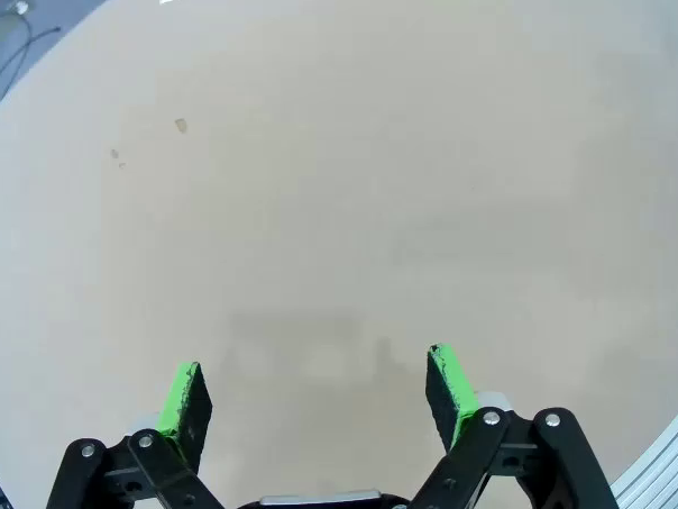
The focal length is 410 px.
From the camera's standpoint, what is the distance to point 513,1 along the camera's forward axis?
26.3 centimetres

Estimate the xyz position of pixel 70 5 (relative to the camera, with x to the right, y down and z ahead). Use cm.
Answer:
(-127.9, -119.2, 137.0)

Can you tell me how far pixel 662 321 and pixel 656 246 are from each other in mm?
55

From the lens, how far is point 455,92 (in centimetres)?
25.7

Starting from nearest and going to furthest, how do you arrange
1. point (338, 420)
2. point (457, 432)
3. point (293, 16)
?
point (457, 432)
point (338, 420)
point (293, 16)

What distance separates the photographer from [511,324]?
0.236 m

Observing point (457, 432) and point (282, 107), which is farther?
point (282, 107)

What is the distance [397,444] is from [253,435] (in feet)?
0.303

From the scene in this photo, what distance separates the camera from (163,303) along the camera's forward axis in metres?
0.256

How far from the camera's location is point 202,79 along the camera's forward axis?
27.5 centimetres

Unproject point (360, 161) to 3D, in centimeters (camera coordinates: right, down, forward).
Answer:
(1.4, -6.0, 25.7)

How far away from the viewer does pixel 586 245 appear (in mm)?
237

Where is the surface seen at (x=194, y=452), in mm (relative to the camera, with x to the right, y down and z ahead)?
(-44, 60, 108)

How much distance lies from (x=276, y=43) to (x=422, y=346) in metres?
0.237

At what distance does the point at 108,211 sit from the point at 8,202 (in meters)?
0.129

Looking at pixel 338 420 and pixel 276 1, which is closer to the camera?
pixel 338 420

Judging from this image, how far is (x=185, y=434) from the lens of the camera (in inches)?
4.07

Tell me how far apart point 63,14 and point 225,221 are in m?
1.999

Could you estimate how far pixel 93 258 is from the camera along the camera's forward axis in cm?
26.5

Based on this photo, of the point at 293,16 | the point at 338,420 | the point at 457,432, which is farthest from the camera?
the point at 293,16

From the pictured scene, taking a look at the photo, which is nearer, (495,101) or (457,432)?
(457,432)

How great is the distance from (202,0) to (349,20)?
13.1 centimetres

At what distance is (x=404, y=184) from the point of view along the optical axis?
25.3 cm
